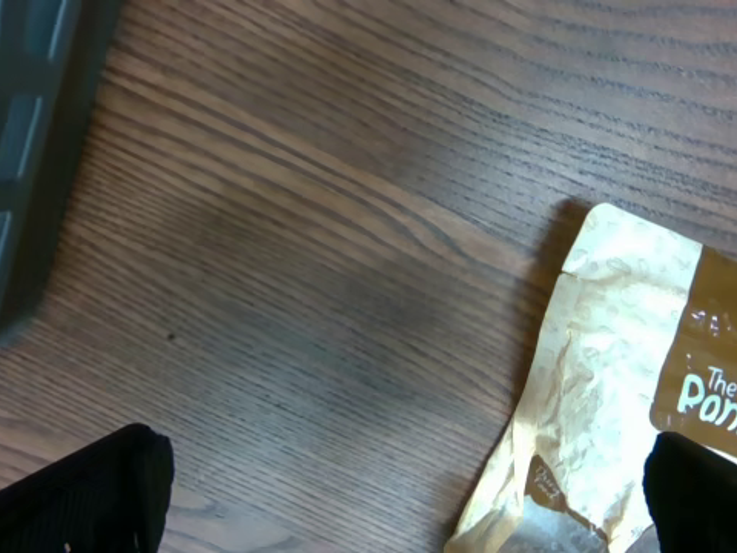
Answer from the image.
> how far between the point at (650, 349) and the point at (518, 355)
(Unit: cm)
About 5.3 cm apart.
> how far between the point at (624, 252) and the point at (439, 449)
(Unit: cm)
About 11.3 cm apart.
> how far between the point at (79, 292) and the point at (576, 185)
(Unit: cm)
About 21.0 cm apart.
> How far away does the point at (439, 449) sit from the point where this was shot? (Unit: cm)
About 21.7 cm from the camera.
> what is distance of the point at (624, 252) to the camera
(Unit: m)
0.168 m, roughly.
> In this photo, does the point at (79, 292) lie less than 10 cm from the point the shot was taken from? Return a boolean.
False
